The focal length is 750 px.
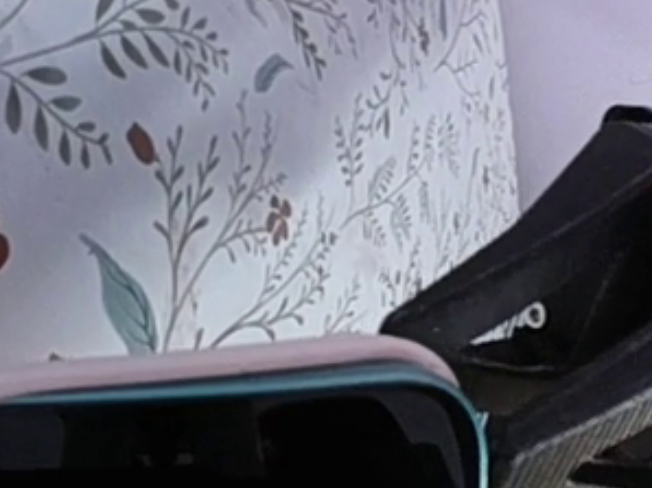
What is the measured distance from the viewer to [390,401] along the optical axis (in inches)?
3.60

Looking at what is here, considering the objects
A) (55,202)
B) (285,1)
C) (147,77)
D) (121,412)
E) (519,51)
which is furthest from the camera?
(519,51)

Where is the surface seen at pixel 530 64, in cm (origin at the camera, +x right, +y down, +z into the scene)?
(17.8, -15.0, 61.4)

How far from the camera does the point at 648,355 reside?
11.0 centimetres

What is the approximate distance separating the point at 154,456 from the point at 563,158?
610mm

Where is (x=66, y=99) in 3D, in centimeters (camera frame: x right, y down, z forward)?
(-4.4, -2.5, 11.9)

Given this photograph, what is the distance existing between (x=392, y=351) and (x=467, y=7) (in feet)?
1.280

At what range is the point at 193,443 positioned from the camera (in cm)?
8.5

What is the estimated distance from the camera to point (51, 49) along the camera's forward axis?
11.5 centimetres

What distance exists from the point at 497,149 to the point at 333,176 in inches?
12.74

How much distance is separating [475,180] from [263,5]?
0.931ft

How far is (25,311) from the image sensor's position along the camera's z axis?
111mm

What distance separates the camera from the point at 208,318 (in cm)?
16.4

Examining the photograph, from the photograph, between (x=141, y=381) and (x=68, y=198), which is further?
(x=68, y=198)

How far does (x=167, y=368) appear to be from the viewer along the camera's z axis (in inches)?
3.39

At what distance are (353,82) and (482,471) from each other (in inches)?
6.96

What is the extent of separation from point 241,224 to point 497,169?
383 mm

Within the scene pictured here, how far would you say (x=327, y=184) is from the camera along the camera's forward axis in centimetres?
22.8

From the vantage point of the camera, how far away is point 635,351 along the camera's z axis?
0.110 meters

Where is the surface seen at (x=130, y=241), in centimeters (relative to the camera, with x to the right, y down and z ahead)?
(-3.7, 0.0, 13.7)

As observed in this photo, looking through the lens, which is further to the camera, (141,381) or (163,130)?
(163,130)

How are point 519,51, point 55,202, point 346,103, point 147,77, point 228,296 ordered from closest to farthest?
point 55,202
point 147,77
point 228,296
point 346,103
point 519,51

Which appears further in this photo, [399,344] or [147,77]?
[147,77]
